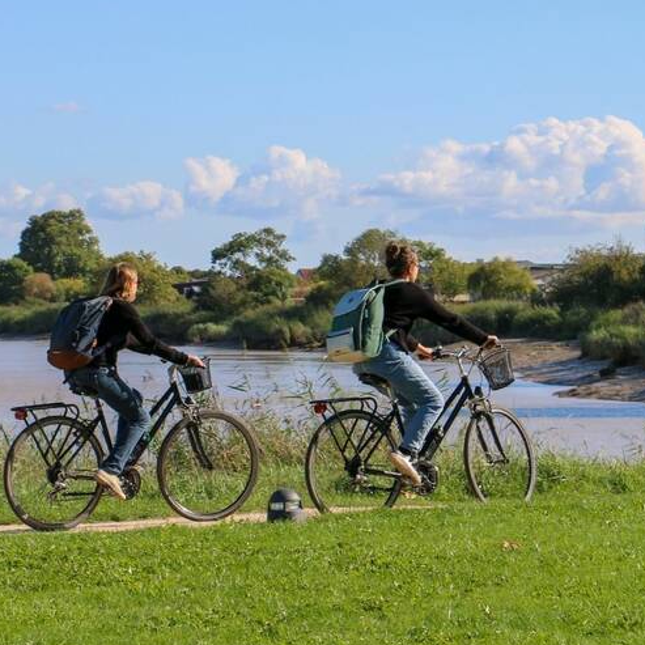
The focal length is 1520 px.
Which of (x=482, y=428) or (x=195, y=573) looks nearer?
(x=195, y=573)

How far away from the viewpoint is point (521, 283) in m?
77.5

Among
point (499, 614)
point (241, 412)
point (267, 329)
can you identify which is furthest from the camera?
point (267, 329)

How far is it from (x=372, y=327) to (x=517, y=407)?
2188 centimetres

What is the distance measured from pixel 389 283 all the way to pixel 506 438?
1.91m

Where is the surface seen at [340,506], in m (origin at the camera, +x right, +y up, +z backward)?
(0.14, -1.40, -11.58)

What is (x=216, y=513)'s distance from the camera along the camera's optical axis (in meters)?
11.4

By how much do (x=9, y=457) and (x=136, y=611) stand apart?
3.60 meters

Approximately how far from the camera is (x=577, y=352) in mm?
52109

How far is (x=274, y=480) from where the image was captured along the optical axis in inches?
562

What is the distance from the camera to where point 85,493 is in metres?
11.1

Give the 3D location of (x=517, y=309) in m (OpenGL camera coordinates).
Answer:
(8.39, 0.56, -65.48)

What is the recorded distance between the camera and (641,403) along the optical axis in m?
34.5

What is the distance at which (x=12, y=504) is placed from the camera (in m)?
11.2

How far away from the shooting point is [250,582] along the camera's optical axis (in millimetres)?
8228

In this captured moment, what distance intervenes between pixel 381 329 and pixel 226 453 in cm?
260

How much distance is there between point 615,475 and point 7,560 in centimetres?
703

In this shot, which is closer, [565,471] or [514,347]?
[565,471]

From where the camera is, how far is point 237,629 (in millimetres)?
7201

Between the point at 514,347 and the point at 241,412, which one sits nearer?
the point at 241,412

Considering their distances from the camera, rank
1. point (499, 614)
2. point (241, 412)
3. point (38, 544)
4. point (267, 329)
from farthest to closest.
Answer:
point (267, 329) > point (241, 412) > point (38, 544) > point (499, 614)

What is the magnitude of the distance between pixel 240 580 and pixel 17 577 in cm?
131

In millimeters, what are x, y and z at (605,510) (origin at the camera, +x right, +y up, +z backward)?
(1997, -1332, -10753)
